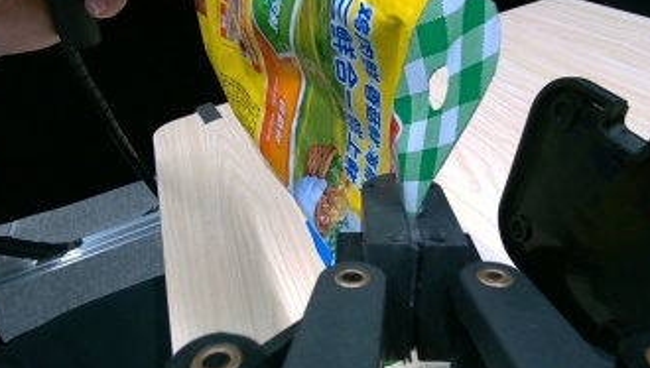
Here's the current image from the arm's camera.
Checking: how far is the spot at pixel (58, 245) from my camera right now?
The depth is 1329 millimeters.
Is the open black lid at (623, 213) nearer to the camera than the spot at pixel (485, 239), or the other way round?
The nearer one is the open black lid at (623, 213).
I need to know: is the spot at pixel (44, 302) over 2100 millimeters from the camera?
Nope.
How far into the scene is the spot at pixel (627, 30), counting from the camera?
Its depth is about 476 millimeters.
How far apart, point to point, are the spot at pixel (597, 148) and the open black lid at (623, 213)?
Best guess: 20 millimeters.
Say which is more distant from the camera: the spot at pixel (430, 349) or the spot at pixel (597, 148).
Probably the spot at pixel (597, 148).
